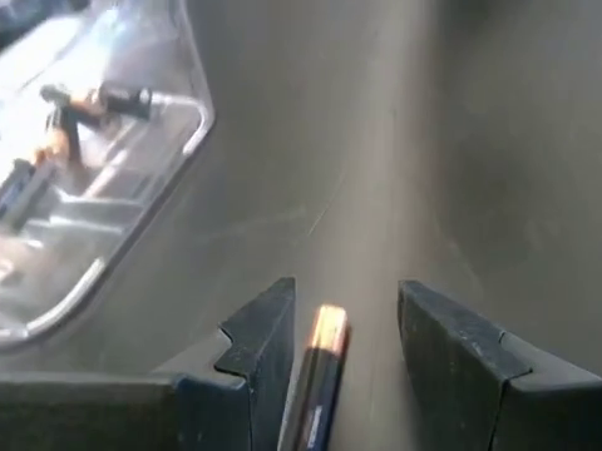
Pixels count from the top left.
Query: Which object lies further away from the lens, the spot at pixel [455, 138] or the spot at pixel [133, 139]?
Options: the spot at pixel [133, 139] | the spot at pixel [455, 138]
Result: the spot at pixel [133, 139]
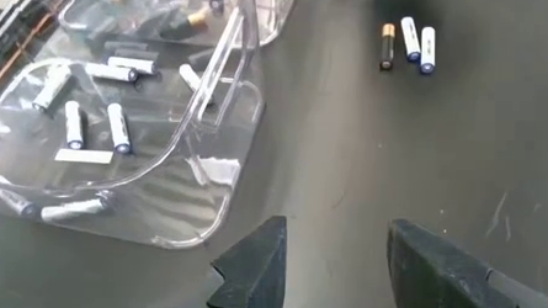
Query: Which object lies further away from the lens, the spot at pixel [379, 281] or the spot at pixel [157, 31]?
Options: the spot at pixel [379, 281] | the spot at pixel [157, 31]
Result: the spot at pixel [157, 31]
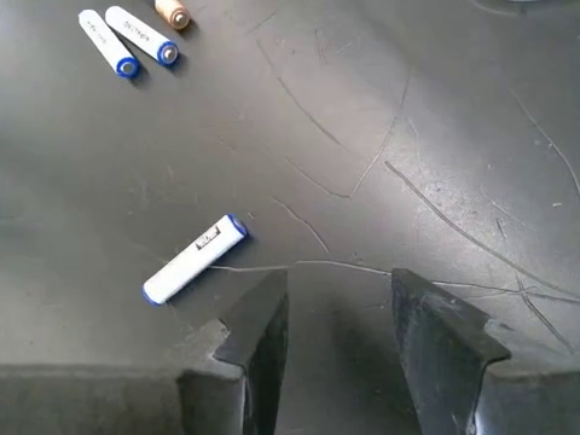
Query: Which object lies further away from the lens, the spot at pixel [191, 96] or the spot at pixel [494, 271]?
Options: the spot at pixel [494, 271] | the spot at pixel [191, 96]
Result: the spot at pixel [191, 96]
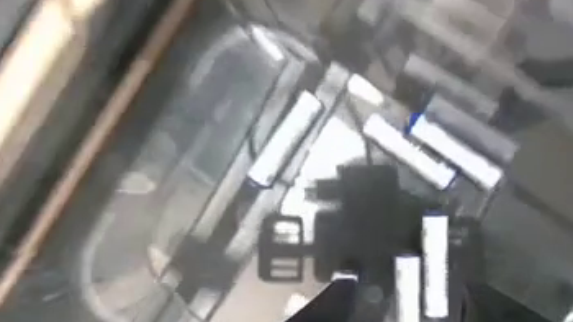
Query: Which object lies further away from the lens, the spot at pixel [167, 190] or the spot at pixel [324, 309]?
Options: the spot at pixel [167, 190] | the spot at pixel [324, 309]
Result: the spot at pixel [167, 190]
